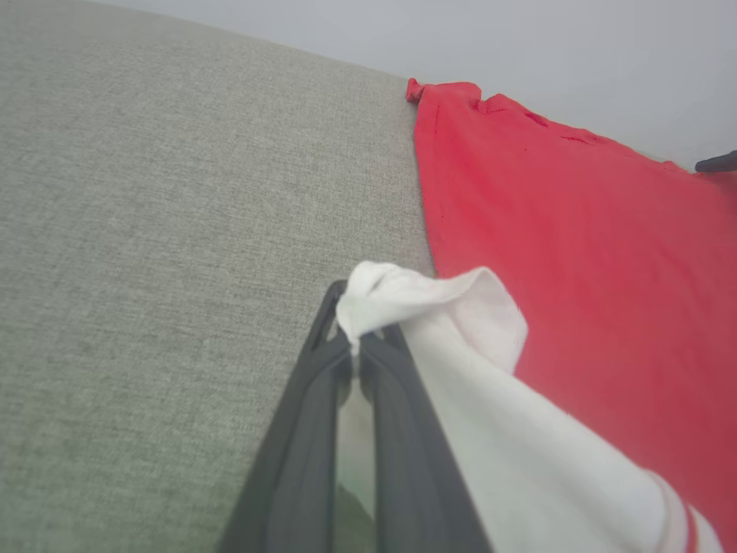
(1) Work out which of point <626, 183> and point <627, 31> is closer to the camera. Answer in a sentence.
Solution: Point <626, 183> is closer.
(2) Tell me the distance from the camera to point <34, 455>. Tell me briefly.
Solution: Estimated at 10.2cm.
(3) Would the pale wall at <609, 54> be farther from the viewpoint than point <28, 289>? Write 1 for yes and 0 for no.
Solution: 1
(4) Does point <587, 100> sit beyond the 30cm mark from the camera? Write 1 for yes and 0 for no.
Solution: 1
(5) Tell me how far into the scene point <113, 259> sits, measured from the camera. Answer in a sentence.
Solution: I'd estimate 14.0cm.
